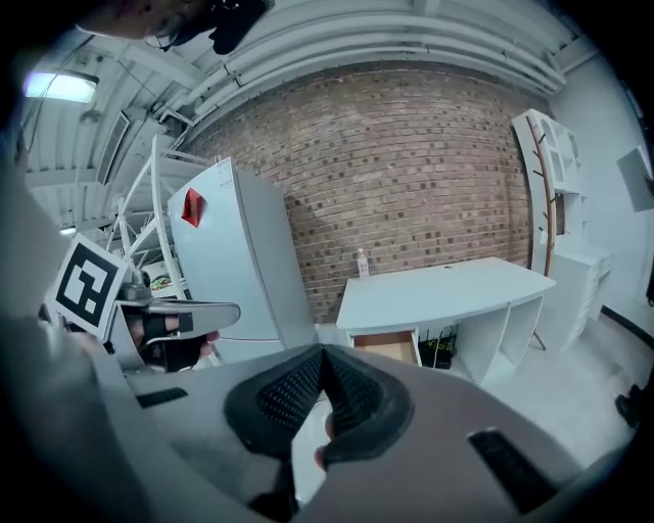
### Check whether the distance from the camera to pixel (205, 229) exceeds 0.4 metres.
yep

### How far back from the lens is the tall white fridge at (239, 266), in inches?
23.3 inches

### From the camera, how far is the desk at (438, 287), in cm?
71.1 centimetres

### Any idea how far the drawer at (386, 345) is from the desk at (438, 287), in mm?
409 millimetres

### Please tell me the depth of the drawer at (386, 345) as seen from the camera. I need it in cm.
69.6 centimetres

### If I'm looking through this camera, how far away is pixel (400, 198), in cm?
93.9 centimetres

